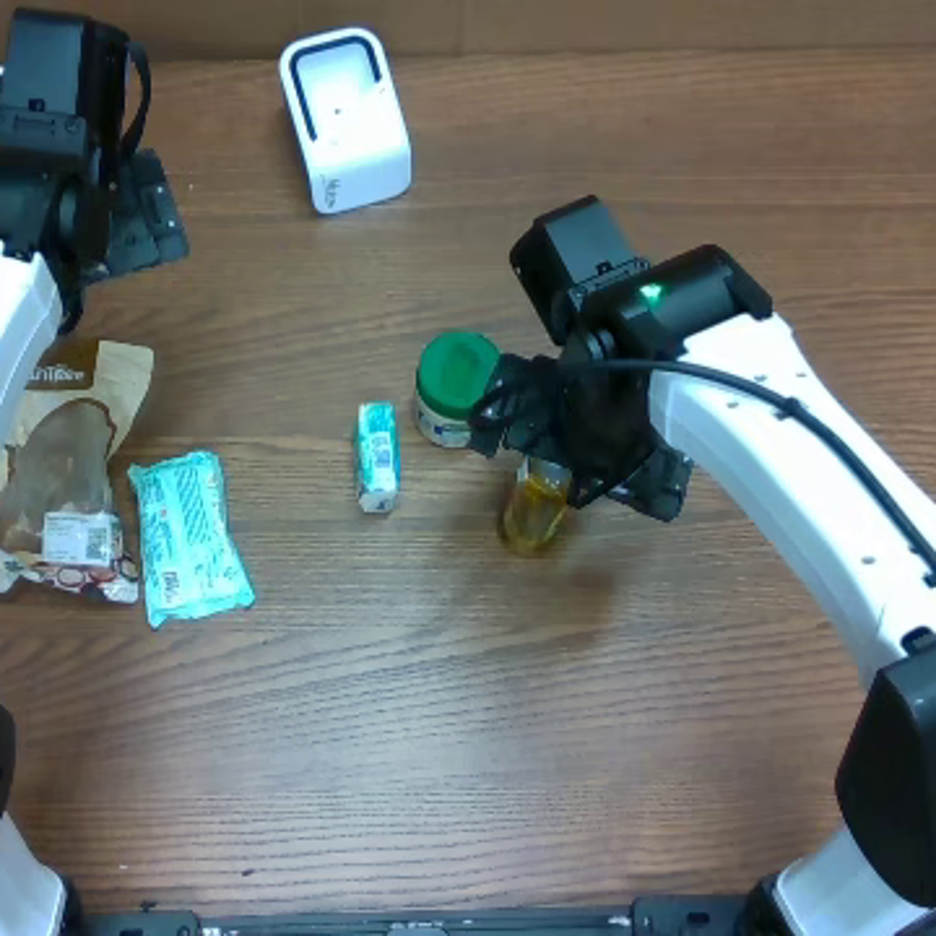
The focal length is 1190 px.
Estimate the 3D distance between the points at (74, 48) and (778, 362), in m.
0.359
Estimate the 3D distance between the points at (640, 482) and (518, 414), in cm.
8.6
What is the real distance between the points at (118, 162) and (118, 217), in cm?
3.1
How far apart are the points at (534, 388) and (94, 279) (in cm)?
27.7
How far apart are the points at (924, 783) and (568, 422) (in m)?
0.313
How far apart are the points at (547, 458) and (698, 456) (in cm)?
18.0
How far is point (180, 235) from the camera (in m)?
0.730
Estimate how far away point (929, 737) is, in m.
0.423
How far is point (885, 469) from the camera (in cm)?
49.0
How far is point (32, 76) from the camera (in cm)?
56.8
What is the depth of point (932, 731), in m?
0.422
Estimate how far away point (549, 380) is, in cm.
74.8
